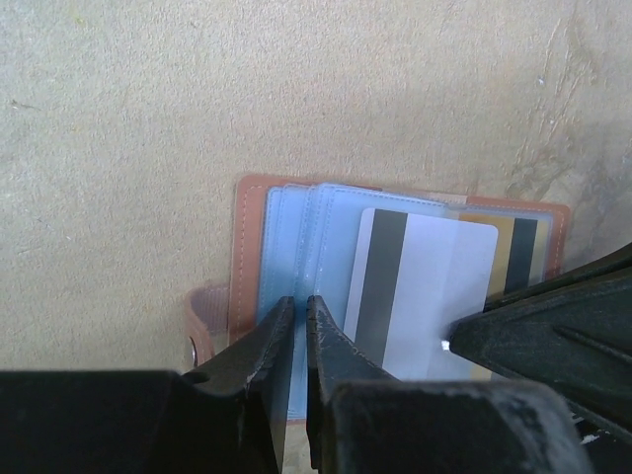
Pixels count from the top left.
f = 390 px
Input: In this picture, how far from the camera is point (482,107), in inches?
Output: 6.7 inches
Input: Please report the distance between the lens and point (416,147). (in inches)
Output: 6.5 inches
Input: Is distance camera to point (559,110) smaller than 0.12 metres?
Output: no
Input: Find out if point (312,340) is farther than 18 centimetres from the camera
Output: no
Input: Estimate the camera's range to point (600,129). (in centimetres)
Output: 19.2 centimetres
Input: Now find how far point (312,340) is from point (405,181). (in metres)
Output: 0.092 metres
